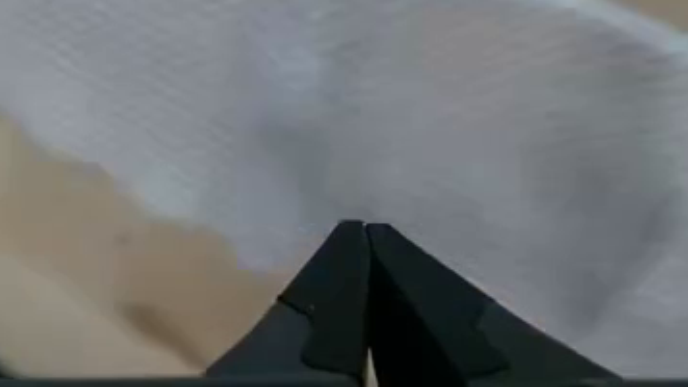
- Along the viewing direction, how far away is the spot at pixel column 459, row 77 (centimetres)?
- 10.0 centimetres.
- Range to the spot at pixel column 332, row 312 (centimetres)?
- 7.3 centimetres.
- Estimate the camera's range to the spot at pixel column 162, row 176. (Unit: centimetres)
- 13.4 centimetres.
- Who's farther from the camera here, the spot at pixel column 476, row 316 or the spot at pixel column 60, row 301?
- The spot at pixel column 60, row 301.
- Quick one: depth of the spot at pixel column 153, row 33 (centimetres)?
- 11.6 centimetres.
